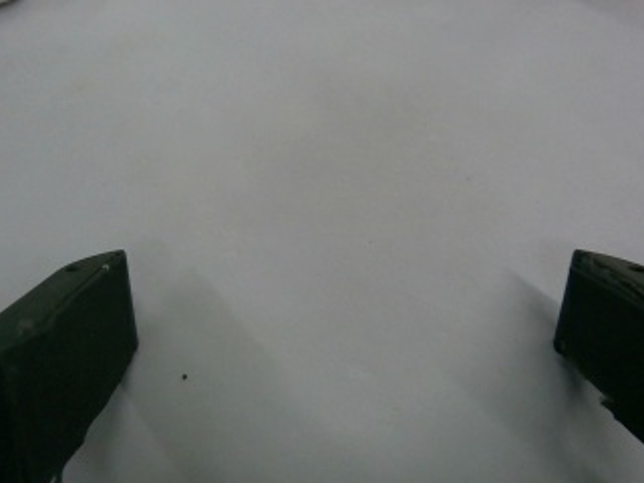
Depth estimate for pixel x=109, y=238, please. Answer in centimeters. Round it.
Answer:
Depth: 11 cm.
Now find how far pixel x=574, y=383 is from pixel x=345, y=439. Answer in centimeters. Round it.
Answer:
My estimate is 5 cm.
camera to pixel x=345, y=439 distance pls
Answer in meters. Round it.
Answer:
Pixel x=345, y=439 sits about 0.09 m away.
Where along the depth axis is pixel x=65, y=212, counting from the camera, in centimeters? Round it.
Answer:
About 11 cm.
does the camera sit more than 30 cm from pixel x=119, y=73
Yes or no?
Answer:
no
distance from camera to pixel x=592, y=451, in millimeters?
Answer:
Around 88 mm.
